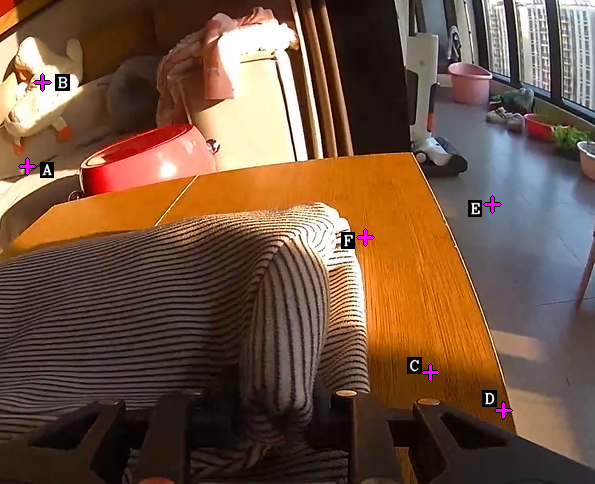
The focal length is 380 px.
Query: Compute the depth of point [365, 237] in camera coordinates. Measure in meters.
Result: 0.288
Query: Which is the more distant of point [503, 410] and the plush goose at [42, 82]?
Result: plush goose at [42, 82]
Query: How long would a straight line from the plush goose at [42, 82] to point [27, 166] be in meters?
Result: 0.431
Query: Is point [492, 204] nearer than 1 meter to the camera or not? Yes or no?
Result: No.
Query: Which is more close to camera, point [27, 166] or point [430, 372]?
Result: point [430, 372]
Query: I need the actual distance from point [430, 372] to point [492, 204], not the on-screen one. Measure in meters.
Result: 1.492
